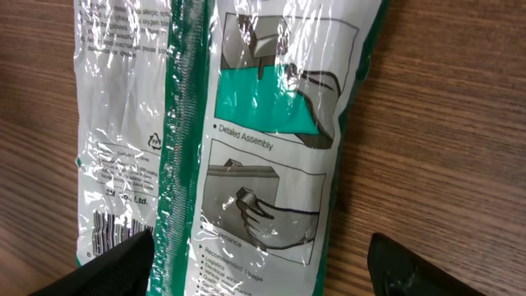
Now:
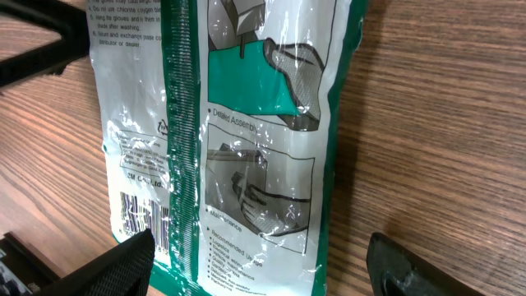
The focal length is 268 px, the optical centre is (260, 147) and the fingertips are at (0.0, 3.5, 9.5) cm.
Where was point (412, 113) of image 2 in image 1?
[415, 135]
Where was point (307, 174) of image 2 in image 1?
[318, 189]
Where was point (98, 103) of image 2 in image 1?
[75, 115]
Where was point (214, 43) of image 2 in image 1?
[228, 62]
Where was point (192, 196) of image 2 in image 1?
[184, 213]
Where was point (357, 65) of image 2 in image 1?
[367, 92]
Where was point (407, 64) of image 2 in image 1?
[411, 94]
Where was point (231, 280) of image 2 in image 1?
out of view
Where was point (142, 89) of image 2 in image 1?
[134, 101]
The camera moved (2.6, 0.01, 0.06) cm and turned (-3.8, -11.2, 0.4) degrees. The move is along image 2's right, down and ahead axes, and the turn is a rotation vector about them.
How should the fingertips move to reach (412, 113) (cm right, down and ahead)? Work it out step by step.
In image 1: (415, 135)
Lens distortion: small
Corrected for the turn = (415, 135) rotated by (3.8, 11.2, -0.4) degrees = (496, 112)
Shift in x = 496 - 412 = 84 px
Pixels from centre = 496 - 260 = 236 px
Depth = (focal length * move right - pixels from centre * move ahead) / shift = (268 * 2.6 - 236 * 0.06) / 84 = (696.8 - 14.16) / 84 = 682.64 / 84 = 8.1 cm
Right of the camera = (x - centre x) * depth / focal length = (412 - 260) * 8.1 / 268 = 4.6 cm
Down from the camera = (y - centre y) * depth / focal length = (113 - 147) * 8.1 / 268 = -1.0 cm
Offset = (right, down, depth) - fingertips = (4.6, -1.0, 8.1) - (0.0, 3.5, 9.5) = (4.6, -4.5, -1.4) cm
Between the fingers? no
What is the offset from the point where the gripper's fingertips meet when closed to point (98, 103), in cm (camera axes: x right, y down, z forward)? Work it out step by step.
In image 1: (75, 115)
Lens distortion: small
Corrected for the turn = (75, 115) rotated by (3.8, 11.2, -0.4) degrees = (142, 102)
Shift in x = 142 - 98 = 44 px
Pixels from centre = 142 - 260 = -118 px
Depth = (focal length * move right - pixels from centre * move ahead) / shift = (268 * 2.6 - (-118) * 0.06) / 44 = (696.8 - (-7.08)) / 44 = 703.88 / 44 = 16.0 cm
Right of the camera = (x - centre x) * depth / focal length = (98 - 260) * 16.0 / 268 = -9.7 cm
Down from the camera = (y - centre y) * depth / focal length = (103 - 147) * 16.0 / 268 = -2.6 cm
Offset = (right, down, depth) - fingertips = (-9.7, -2.6, 16.0) - (0.0, 3.5, 9.5) = (-9.7, -6.1, 6.5) cm
Between the fingers? no
